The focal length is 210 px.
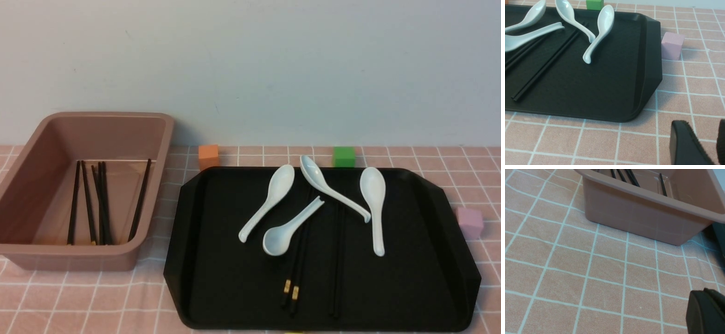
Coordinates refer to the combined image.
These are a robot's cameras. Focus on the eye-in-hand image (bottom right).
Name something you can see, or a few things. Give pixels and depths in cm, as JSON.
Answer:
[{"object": "box", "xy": [649, 219], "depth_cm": 28.5}]

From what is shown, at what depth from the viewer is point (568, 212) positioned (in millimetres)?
309

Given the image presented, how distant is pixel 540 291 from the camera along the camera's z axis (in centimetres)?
21.7

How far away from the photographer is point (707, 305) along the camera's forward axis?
3.82 inches

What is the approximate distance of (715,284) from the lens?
30.1 cm

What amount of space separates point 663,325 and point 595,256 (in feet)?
0.387

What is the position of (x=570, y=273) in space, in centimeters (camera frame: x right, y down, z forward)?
(-5.1, 2.6, 24.1)

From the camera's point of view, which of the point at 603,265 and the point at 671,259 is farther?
the point at 671,259

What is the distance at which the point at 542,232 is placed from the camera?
0.269 m

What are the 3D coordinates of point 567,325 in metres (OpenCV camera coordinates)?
(-0.046, 0.071, 0.202)

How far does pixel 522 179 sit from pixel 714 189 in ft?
0.970

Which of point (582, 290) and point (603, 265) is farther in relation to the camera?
point (603, 265)

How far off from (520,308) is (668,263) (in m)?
0.201

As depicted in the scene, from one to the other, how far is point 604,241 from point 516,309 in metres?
0.140

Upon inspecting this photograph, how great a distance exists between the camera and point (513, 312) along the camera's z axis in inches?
7.69

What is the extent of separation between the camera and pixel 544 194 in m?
0.319

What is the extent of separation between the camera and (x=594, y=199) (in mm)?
268

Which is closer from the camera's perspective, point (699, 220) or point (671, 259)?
point (699, 220)
